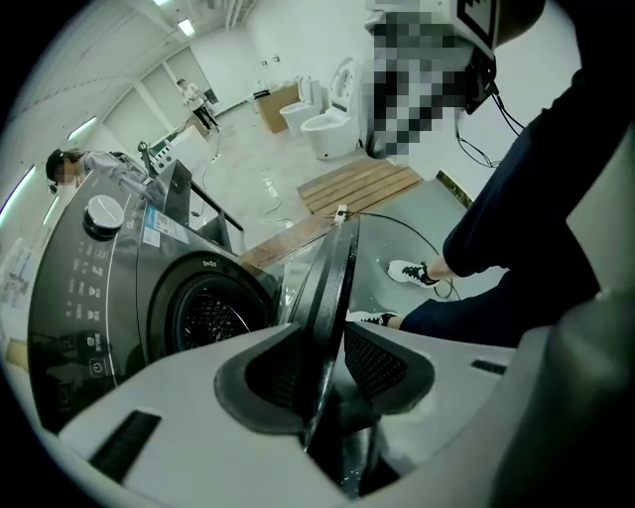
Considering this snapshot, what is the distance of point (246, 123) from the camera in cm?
242.9

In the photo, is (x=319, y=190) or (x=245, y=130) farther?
(x=245, y=130)

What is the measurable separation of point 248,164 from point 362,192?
164.4 cm

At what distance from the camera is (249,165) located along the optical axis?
1.758 metres

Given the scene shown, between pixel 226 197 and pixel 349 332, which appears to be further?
pixel 226 197

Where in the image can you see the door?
[332,278]

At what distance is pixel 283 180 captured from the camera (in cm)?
153.0

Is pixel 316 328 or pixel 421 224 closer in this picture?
pixel 316 328

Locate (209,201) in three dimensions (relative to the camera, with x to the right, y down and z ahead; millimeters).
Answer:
(-814, -372, 935)

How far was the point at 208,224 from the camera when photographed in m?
1.012

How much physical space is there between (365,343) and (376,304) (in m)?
0.734

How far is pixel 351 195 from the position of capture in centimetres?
113.4

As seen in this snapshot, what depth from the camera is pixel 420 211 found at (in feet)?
2.872

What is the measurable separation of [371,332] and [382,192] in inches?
48.40

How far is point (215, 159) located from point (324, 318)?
310.9cm

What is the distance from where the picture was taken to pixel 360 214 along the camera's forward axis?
0.930m

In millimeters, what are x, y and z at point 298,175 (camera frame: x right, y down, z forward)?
(-236, -844, 1526)

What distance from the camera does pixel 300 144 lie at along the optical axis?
5.815ft
